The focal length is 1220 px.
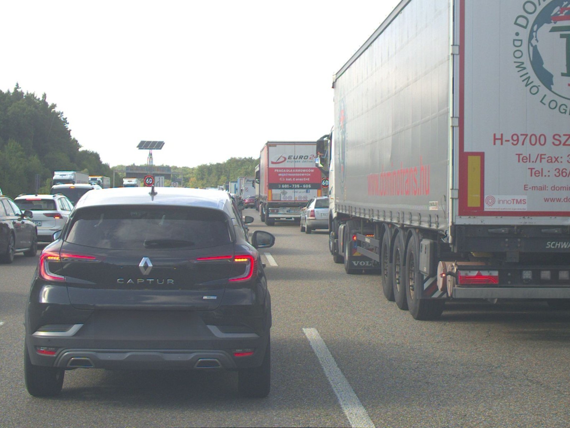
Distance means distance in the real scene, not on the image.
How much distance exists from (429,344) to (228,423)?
16.4ft

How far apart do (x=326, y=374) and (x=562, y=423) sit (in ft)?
8.28

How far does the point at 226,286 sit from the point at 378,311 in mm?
7968

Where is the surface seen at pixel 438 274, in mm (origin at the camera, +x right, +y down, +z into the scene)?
(1697, 661, 13536)

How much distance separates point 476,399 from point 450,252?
2.79 metres

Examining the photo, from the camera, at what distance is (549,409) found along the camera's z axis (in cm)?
887

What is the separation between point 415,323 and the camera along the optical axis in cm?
1462

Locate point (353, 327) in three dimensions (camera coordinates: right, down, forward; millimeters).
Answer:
(783, 1290, 14044)

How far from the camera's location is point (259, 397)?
8.60 meters

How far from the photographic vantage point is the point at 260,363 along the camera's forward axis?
844 cm

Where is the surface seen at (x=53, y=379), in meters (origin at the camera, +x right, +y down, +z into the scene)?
(-1.62, 1.15, 8.53)

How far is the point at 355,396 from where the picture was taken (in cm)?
932

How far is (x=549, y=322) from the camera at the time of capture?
48.6ft

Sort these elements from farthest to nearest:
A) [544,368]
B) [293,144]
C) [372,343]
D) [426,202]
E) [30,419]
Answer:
[293,144] > [426,202] > [372,343] > [544,368] > [30,419]

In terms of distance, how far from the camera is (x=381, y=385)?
9932 mm

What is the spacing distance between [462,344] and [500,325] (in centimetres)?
184

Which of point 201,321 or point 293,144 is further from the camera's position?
point 293,144

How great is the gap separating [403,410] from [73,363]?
7.73 feet

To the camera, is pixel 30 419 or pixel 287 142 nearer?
pixel 30 419

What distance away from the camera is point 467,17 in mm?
11570

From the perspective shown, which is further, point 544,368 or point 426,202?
point 426,202

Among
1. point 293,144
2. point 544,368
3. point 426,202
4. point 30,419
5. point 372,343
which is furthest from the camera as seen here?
point 293,144

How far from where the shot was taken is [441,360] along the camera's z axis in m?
11.5
